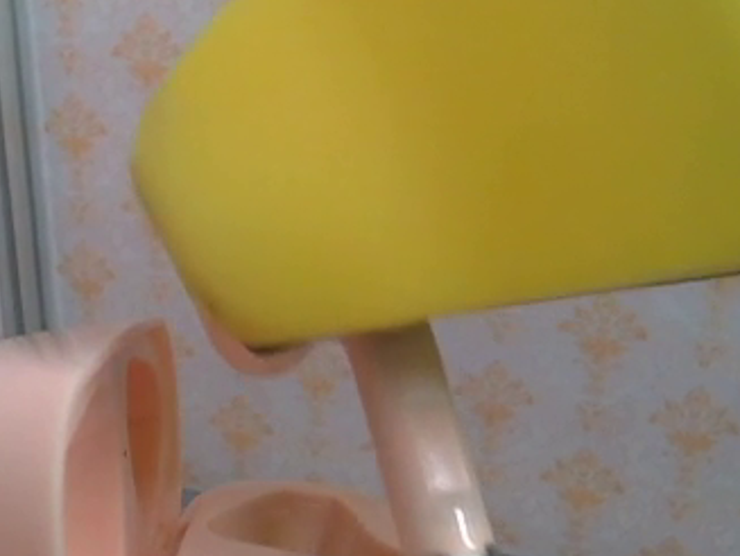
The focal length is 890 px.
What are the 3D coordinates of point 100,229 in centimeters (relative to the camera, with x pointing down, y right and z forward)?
(-4.1, -22.8, 74.0)

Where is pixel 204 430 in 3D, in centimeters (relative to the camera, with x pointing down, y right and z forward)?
(13.5, -14.6, 76.9)

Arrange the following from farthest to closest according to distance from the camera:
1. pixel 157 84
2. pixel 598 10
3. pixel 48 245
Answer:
1. pixel 48 245
2. pixel 157 84
3. pixel 598 10

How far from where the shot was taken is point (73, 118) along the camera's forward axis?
28.25 inches

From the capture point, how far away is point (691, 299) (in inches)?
24.89

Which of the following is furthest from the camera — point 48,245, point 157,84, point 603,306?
point 48,245

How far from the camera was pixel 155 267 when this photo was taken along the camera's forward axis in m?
0.737

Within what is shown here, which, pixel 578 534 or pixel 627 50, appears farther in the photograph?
pixel 578 534

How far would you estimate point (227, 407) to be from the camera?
0.757 meters

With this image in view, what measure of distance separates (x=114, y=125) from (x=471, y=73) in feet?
2.313

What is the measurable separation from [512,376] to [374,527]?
0.616 m

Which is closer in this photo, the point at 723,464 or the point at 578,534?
the point at 723,464

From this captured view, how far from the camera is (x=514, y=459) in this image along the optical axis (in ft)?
2.292

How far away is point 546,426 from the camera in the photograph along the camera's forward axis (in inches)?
26.95

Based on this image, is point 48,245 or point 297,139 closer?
point 297,139

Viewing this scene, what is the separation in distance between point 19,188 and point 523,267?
0.743 meters

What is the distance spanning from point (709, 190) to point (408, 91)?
16mm

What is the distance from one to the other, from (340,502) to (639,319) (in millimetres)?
597

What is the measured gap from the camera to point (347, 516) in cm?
7.8

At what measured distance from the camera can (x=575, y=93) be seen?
4.6 centimetres

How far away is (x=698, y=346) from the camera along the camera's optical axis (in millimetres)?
640

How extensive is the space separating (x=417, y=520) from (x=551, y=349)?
0.618 meters

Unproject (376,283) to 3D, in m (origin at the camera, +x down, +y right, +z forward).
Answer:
(0.000, 0.000, 0.052)
